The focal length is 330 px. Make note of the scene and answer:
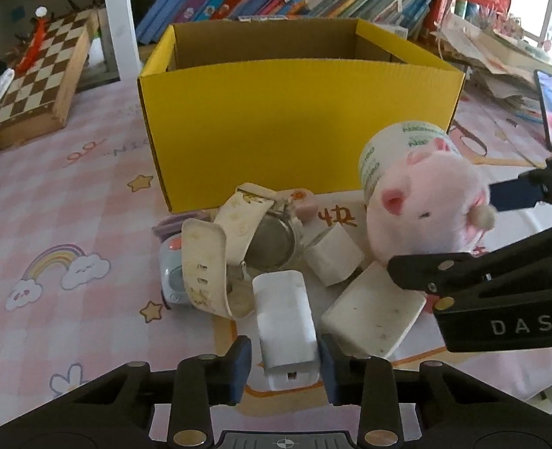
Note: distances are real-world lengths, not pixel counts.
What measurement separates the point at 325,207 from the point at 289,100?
0.308ft

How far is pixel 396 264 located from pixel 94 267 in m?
0.21

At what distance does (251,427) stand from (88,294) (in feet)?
0.48

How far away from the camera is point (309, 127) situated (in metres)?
0.22

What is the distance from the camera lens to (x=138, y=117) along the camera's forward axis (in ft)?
1.27

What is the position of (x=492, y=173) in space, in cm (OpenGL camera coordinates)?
(25.0, 6.7, -31.7)

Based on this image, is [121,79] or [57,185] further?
[121,79]

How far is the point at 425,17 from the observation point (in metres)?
0.57

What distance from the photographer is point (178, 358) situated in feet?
0.56

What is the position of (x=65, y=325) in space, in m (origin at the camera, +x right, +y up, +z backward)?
(-0.146, -0.064, -0.183)

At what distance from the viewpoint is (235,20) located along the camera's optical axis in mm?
330

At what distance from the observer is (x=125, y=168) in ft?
1.00

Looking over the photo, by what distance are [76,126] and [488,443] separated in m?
0.51

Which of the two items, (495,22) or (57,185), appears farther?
(495,22)

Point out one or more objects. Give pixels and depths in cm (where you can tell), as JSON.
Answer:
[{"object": "white charger", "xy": [285, 318], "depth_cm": 14.0}, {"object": "chessboard", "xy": [40, 79], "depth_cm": 37.2}, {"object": "cream-strapped watch", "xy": [233, 233]}, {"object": "white block", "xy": [373, 311], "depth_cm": 16.3}, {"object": "yellow cardboard box", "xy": [298, 133], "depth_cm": 22.5}, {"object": "small grey gadget", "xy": [172, 277], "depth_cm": 16.8}]

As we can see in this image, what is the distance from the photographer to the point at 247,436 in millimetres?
56

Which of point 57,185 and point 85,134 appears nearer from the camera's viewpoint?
point 57,185

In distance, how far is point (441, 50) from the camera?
1.790 feet
